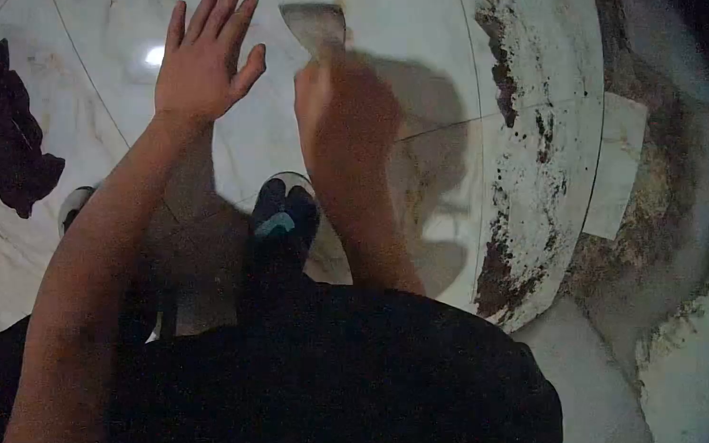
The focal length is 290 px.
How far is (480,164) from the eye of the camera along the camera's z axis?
486 millimetres

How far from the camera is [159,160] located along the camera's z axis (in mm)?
293

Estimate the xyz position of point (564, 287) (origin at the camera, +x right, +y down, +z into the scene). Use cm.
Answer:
(84.8, 21.7, 91.5)

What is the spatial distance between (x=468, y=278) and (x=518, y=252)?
6.64 inches

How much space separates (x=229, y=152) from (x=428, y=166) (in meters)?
0.294

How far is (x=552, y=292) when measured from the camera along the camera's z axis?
898 mm

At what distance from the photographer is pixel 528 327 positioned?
3.104 feet

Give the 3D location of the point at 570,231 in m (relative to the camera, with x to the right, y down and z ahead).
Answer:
(0.689, 0.003, 0.734)

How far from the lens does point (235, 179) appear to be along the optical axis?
36.5 cm

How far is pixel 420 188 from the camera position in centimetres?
46.7

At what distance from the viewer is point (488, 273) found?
2.210ft

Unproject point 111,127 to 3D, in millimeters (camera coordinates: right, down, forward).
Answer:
(-289, -131, 255)

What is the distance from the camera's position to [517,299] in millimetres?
815

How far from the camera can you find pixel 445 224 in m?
0.533
